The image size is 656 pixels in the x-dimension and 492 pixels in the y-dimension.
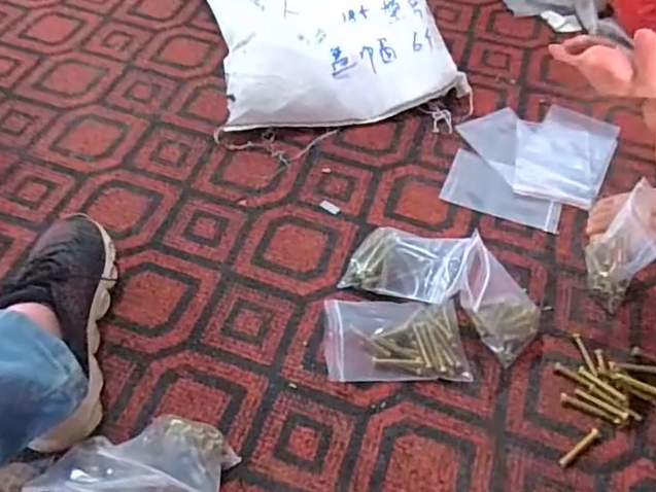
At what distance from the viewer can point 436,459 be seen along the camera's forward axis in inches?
22.61

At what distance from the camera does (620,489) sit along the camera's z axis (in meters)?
0.561

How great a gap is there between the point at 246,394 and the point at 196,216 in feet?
0.820

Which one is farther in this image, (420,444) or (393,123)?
(393,123)

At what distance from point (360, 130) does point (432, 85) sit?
0.124 metres

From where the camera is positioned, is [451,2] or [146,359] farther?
[451,2]

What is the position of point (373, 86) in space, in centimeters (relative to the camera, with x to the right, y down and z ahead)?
(6.3, -22.3, 84.4)

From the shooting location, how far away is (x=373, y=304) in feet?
2.222

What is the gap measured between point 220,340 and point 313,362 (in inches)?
4.05

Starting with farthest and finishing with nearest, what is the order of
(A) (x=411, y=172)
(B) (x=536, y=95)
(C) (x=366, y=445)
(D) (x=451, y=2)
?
(D) (x=451, y=2), (B) (x=536, y=95), (A) (x=411, y=172), (C) (x=366, y=445)

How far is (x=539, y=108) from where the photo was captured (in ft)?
2.941

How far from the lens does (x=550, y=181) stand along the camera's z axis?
798 millimetres

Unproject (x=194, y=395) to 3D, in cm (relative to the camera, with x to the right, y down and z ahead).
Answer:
(-13.4, 15.0, 60.4)

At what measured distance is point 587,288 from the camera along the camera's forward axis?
0.695 m

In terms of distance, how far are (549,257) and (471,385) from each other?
20.1 cm

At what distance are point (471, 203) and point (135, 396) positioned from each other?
463 millimetres

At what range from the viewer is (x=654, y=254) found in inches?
23.99

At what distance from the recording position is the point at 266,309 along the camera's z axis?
2.192 ft

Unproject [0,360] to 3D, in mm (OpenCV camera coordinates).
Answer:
(-239, 84, 440)

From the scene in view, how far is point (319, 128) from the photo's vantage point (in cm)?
84.8

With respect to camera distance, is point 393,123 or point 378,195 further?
point 393,123

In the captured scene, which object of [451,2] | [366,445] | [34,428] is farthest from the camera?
[451,2]

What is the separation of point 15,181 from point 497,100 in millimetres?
677
